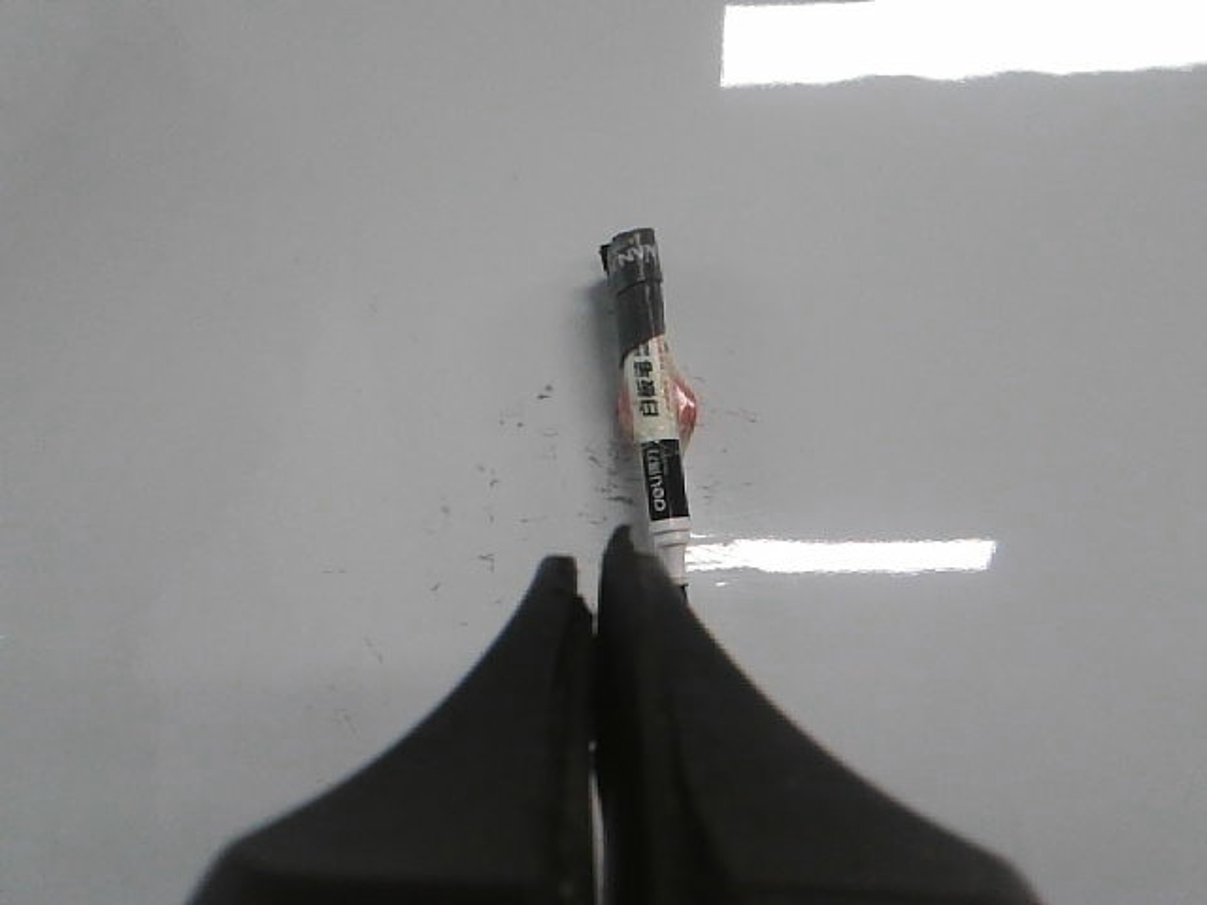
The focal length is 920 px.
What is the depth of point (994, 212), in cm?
36.7
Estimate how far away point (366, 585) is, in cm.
34.0
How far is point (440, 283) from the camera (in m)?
0.362
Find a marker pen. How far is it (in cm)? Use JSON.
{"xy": [655, 396], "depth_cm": 32.7}
